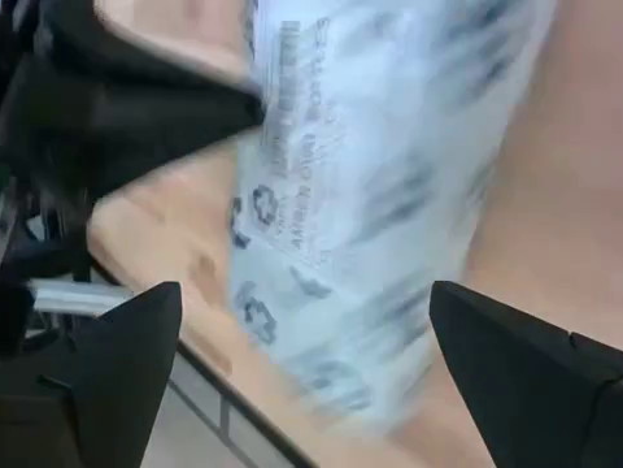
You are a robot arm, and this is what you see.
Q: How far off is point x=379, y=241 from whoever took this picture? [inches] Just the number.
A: 5.9
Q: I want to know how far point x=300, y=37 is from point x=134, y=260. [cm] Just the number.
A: 31.4
